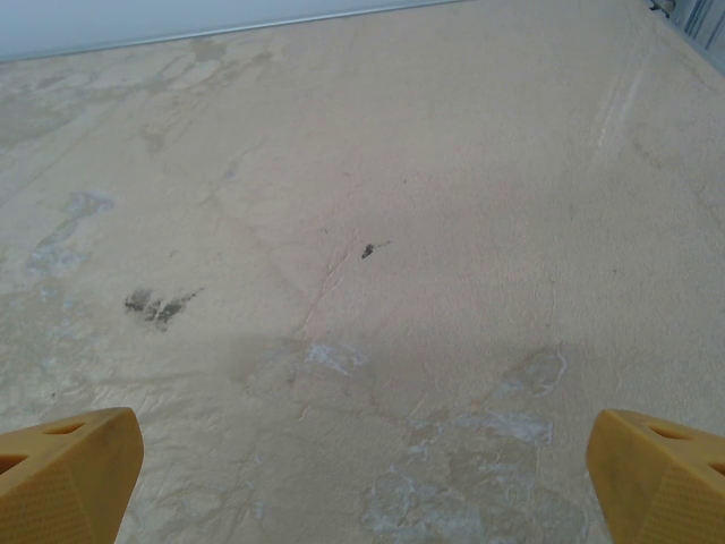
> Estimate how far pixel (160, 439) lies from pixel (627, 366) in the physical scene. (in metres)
That's roughly 0.173 m.
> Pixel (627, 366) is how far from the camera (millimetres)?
That's 162 mm.
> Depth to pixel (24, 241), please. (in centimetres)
About 23.5 cm from the camera.
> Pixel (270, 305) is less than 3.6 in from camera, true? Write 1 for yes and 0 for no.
0
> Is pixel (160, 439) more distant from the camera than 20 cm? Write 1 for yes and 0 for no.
0
